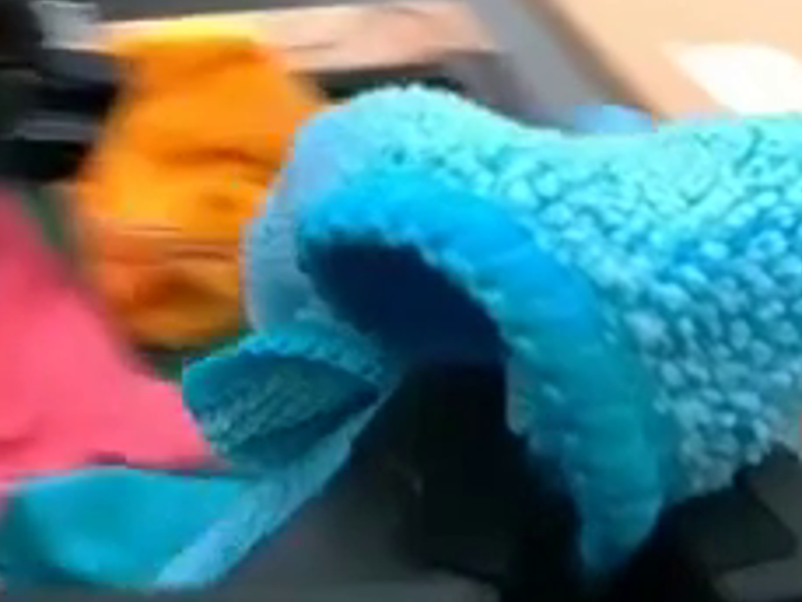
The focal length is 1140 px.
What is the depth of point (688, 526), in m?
0.06
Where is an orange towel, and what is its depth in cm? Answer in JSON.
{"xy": [215, 106], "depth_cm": 62.2}
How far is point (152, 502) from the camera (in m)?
0.49
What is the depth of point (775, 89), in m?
0.88
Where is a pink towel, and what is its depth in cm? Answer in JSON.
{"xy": [68, 407], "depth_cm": 52.6}
